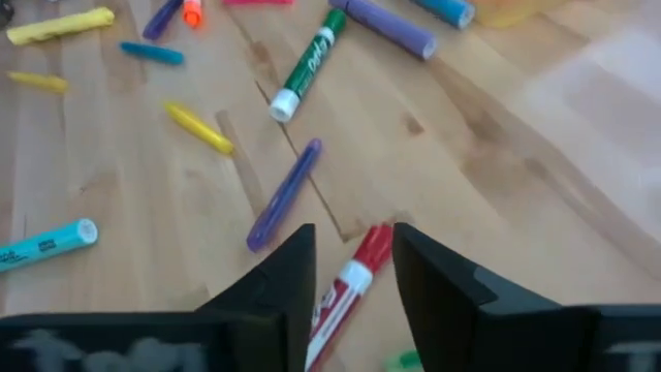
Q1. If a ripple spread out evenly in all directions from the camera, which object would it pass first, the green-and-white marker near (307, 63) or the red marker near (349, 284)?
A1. the red marker

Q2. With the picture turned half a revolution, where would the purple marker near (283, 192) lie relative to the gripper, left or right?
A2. right

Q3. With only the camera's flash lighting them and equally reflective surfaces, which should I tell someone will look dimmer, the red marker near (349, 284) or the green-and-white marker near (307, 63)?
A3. the green-and-white marker

